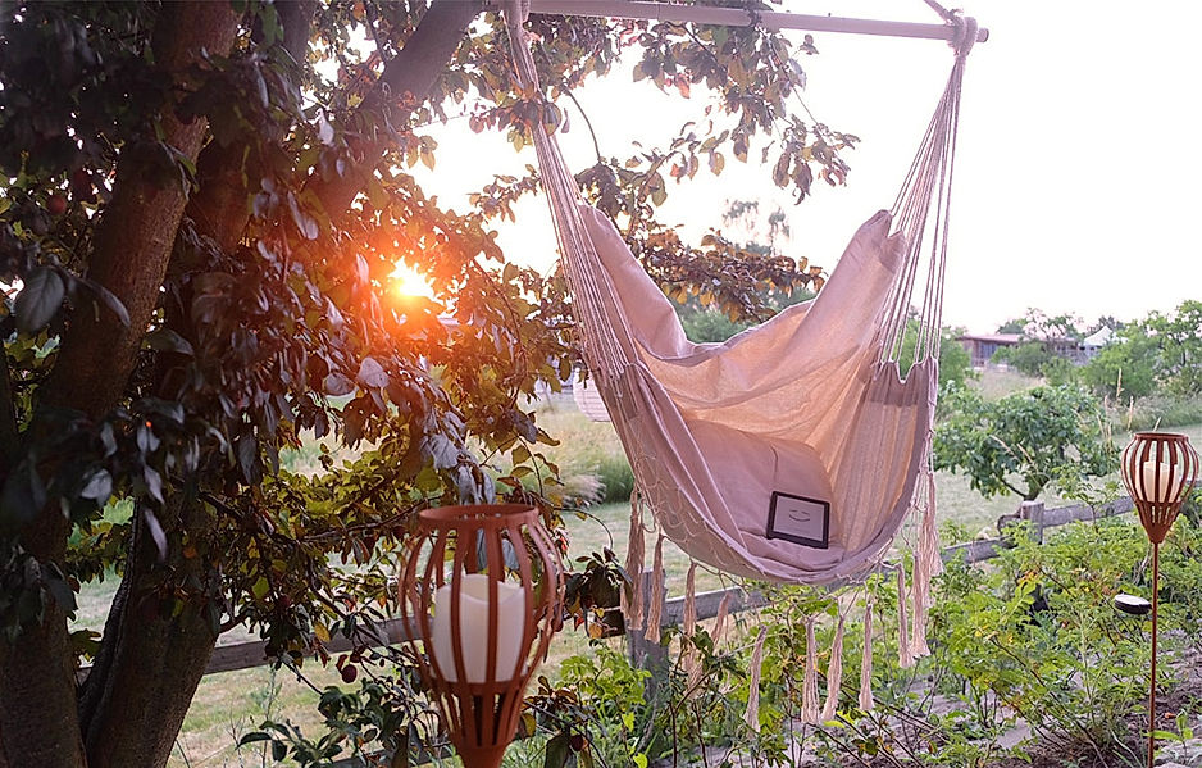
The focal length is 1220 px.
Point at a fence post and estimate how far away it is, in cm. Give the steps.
Position in the image: (645, 648)
Edge pixels: (649, 701), (650, 571)
Size in pixels = √((650 − 649)² + (701 − 571)²) = 130 px
Physical size ≈ 40.7 cm
Distance from the camera = focal length × physical size ÷ size in pixels = 1220 × 40.7 ÷ 130 = 382.0 cm
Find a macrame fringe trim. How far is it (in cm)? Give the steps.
Position in the image: (866, 662)
Edge pixels: (865, 710), (869, 599)
Size in pixels = √((869 − 865)² + (710 − 599)²) = 111 px
Physical size ≈ 24.7 cm
Distance from the camera = focal length × physical size ÷ size in pixels = 1220 × 24.7 ÷ 111 = 271.5 cm
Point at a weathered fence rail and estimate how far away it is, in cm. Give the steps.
Position in the image: (705, 600)
Edge pixels: (205, 671), (1128, 510)
Size in pixels = √((1128 − 205)² + (671 − 510)²) = 937 px
Physical size ≈ 316.6 cm
Distance from the camera = focal length × physical size ÷ size in pixels = 1220 × 316.6 ÷ 937 = 412.2 cm
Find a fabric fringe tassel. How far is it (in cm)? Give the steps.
Position in the image: (925, 572)
Edge pixels: (918, 657), (933, 475)
Size in pixels = √((933 − 918)² + (657 − 475)²) = 183 px
Physical size ≈ 41.5 cm
Distance from the camera = focal length × physical size ÷ size in pixels = 1220 × 41.5 ÷ 183 = 276.7 cm
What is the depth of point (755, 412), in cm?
293.2
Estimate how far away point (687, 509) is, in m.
2.636
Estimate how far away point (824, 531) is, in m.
2.825
